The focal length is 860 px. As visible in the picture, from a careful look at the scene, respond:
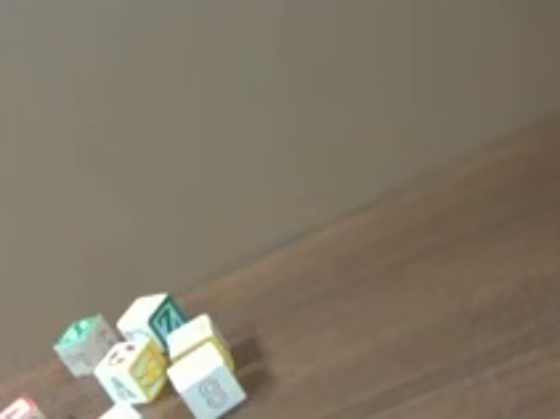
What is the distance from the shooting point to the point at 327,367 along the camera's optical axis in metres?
0.47

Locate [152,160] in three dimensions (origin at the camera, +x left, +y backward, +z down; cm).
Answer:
(9.0, -61.7, -3.5)

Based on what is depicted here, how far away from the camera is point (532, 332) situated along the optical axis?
413 millimetres

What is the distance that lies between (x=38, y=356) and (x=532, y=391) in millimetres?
427

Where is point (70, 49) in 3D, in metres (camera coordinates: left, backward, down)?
(0.141, -0.585, -0.108)

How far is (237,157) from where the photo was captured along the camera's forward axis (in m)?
0.62

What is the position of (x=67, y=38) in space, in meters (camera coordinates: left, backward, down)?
(0.142, -0.581, -0.114)

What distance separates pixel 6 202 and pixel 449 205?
316mm

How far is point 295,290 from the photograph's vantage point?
1.873 ft

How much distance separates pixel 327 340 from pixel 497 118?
22.1 cm

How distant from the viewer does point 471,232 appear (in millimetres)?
527

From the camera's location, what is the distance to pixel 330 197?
2.076 ft

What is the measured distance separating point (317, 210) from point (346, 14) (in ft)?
0.47

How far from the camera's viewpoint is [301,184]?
2.061ft

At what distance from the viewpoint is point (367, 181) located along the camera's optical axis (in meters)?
0.63

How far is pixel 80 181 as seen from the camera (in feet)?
2.04
